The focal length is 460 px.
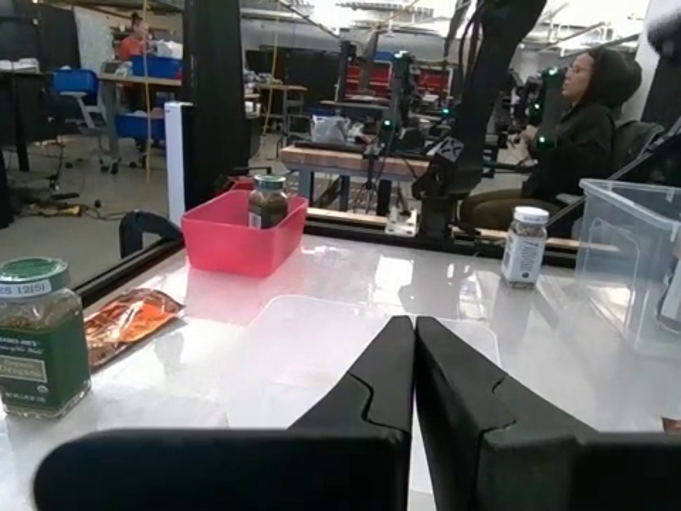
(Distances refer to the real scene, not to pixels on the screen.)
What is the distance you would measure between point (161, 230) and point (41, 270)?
360 millimetres

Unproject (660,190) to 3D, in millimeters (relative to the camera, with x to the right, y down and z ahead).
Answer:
(457, -92, 620)

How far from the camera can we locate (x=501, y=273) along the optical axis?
2.207 ft

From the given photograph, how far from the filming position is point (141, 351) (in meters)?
0.432

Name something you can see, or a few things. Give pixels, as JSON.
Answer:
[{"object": "person", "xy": [585, 115]}]

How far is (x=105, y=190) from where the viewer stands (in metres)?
4.152

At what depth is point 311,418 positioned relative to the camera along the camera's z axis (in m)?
0.062

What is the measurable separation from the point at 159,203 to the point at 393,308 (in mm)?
3726

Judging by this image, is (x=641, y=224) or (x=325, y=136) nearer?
(x=641, y=224)

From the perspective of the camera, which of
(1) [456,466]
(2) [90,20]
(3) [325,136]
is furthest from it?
(2) [90,20]

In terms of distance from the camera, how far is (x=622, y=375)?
43.0 cm

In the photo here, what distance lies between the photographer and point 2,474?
297 millimetres

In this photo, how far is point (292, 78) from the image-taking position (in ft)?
14.214

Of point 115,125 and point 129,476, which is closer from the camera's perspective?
point 129,476

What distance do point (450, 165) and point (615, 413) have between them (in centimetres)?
43.3

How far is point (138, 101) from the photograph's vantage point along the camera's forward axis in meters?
4.684

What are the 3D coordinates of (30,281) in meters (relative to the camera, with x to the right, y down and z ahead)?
(-0.197, 0.017, 0.306)

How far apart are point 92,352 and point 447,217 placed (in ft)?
1.777
